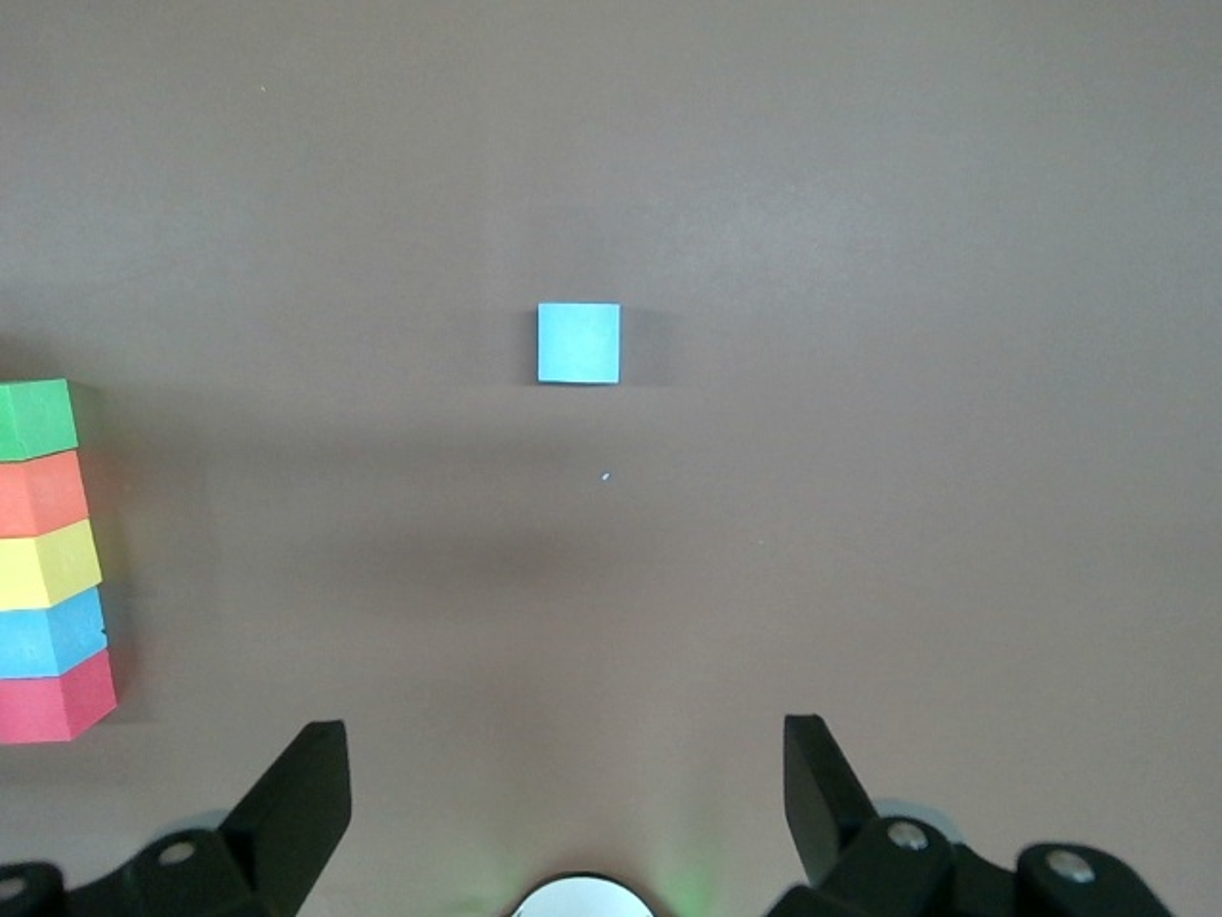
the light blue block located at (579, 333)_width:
60 millimeters
